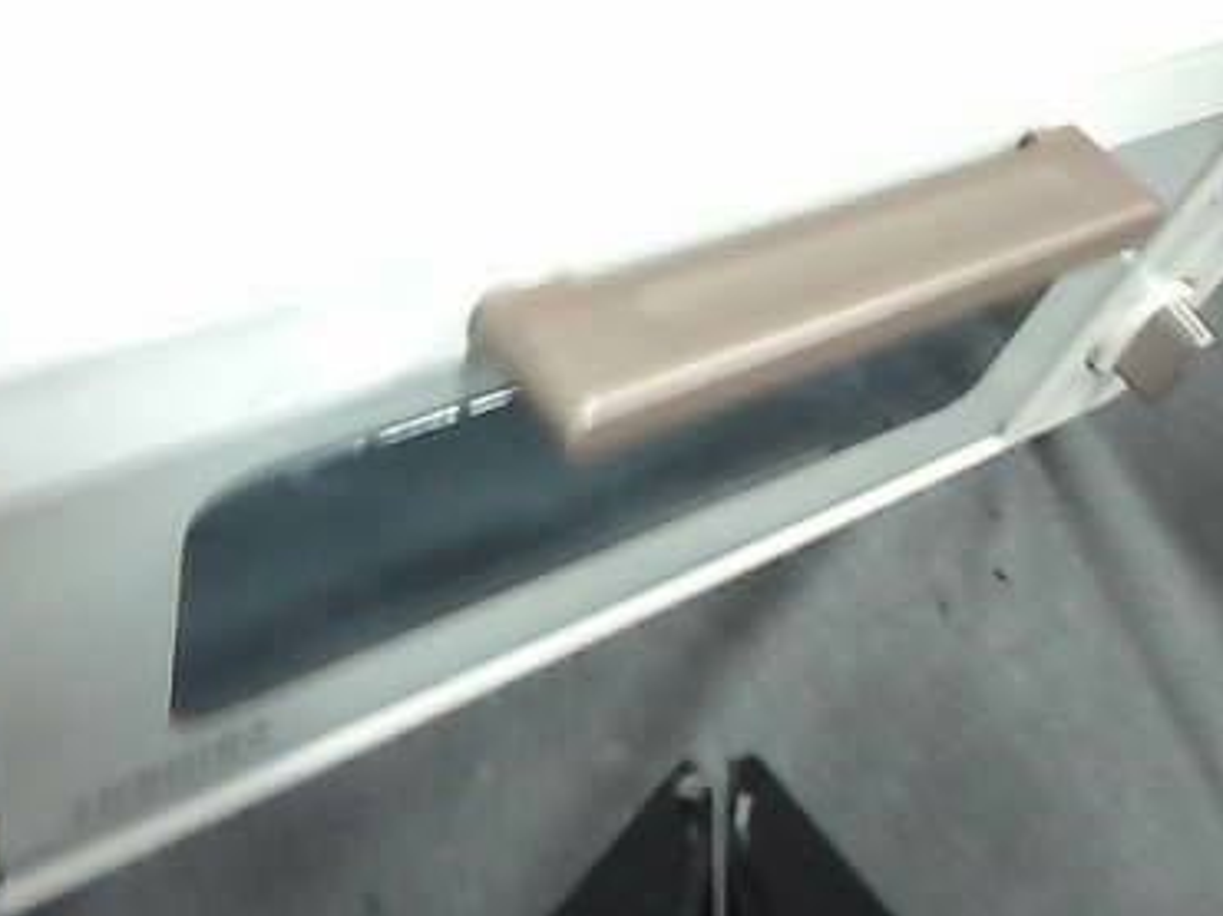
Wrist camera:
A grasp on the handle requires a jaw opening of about 3 cm.
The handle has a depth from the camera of 24 cm.
